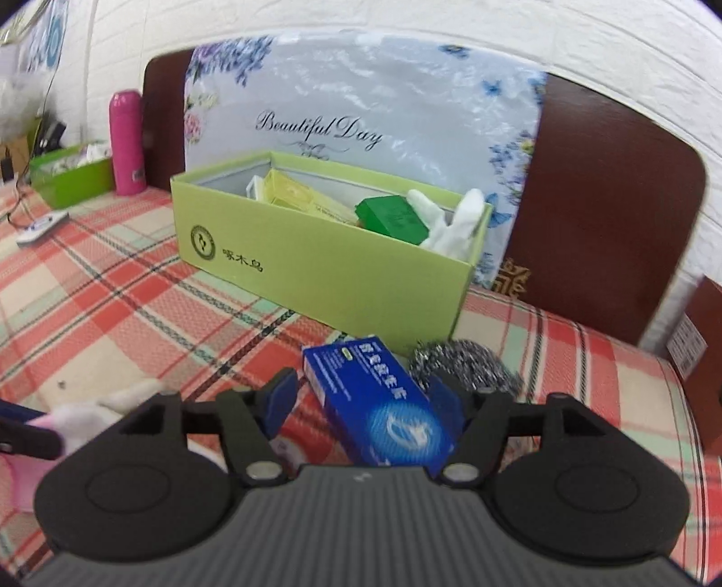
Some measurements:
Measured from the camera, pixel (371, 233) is 21 cm away.
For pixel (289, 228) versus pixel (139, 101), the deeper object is pixel (139, 101).
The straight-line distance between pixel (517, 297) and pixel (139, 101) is 66 cm.
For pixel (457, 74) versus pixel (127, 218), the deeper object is pixel (127, 218).
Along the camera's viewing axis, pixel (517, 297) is 35 cm out.
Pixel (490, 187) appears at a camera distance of 31 cm.
